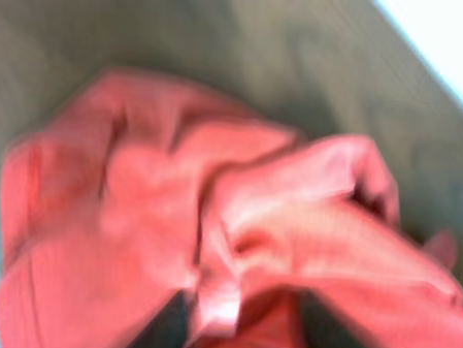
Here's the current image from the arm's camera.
How much do the fingers need to go left or right to get in line with the cloth seen at (172, 196) (centimetres)? 4.2 left
Work out how far the cloth seen at (172, 196) is from the camera's viewpoint. Report lengths in centimetres. Number only. 19.9
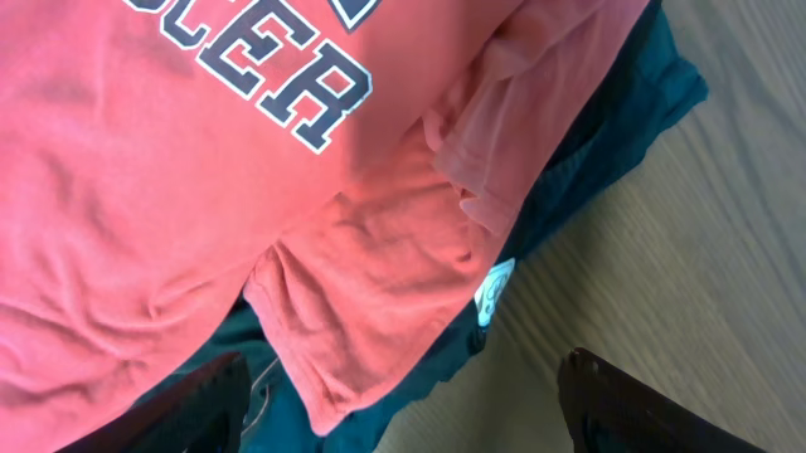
How much do the fingers need to go left or right to get in line with the cloth seen at (365, 278) (centimetres)? 2.1 left
Work out how far the cloth seen at (365, 278) is from the camera's viewpoint. Report lengths in centimetres. Number only. 21.8
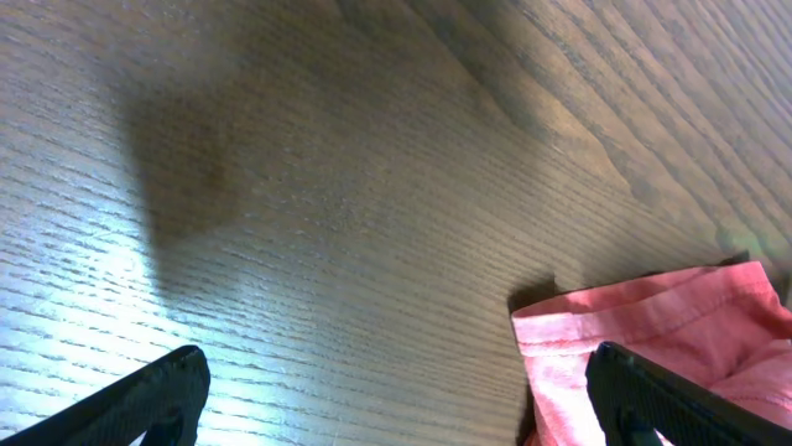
How much do the fingers need to go left or right to get in line with the cloth seen at (699, 317) (centimetres)? 18.5 right
Work out how far the cloth seen at (699, 317) is from the camera's viewpoint. Report lengths in centimetres. Number only. 24.5
